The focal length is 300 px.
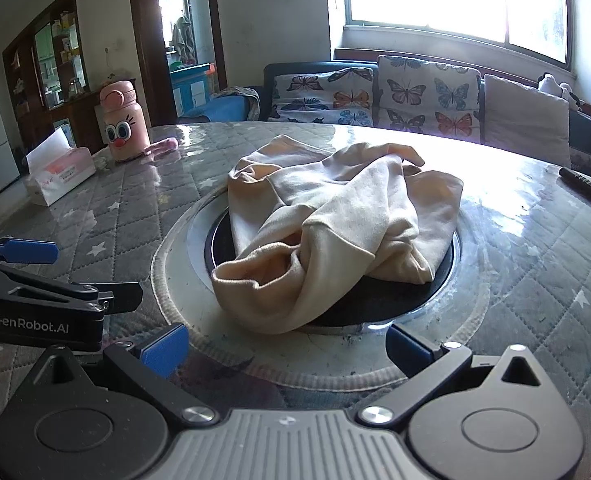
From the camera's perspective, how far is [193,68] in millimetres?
3079

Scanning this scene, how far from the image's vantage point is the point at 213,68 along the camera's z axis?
3.440 meters

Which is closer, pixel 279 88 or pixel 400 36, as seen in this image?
pixel 279 88

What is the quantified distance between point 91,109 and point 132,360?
3.284 metres

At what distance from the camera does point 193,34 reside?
11.198 ft

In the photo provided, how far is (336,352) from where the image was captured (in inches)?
7.13

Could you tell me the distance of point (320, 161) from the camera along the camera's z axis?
39.2 cm

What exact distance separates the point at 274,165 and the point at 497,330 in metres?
0.300

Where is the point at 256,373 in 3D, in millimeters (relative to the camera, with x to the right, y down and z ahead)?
(-24, 81, 171)

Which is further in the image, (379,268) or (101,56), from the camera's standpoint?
(101,56)

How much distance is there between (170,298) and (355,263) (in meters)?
0.145

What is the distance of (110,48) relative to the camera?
2.089m

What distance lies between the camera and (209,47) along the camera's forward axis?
355.5 centimetres

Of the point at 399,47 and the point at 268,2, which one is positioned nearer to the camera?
the point at 268,2

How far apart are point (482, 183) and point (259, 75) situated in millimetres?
1997

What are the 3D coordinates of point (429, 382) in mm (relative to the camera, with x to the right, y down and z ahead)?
(34, 36, 66)

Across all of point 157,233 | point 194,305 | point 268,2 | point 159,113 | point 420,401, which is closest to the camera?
point 420,401

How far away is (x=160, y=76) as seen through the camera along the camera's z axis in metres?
2.343

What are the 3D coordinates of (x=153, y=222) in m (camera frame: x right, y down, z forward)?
(-0.161, -0.021, 0.319)

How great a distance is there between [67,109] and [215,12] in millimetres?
1433

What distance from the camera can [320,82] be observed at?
5.378 ft

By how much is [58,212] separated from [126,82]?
0.901 feet

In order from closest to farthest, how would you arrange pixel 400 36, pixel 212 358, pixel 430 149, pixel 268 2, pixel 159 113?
1. pixel 212 358
2. pixel 430 149
3. pixel 268 2
4. pixel 400 36
5. pixel 159 113
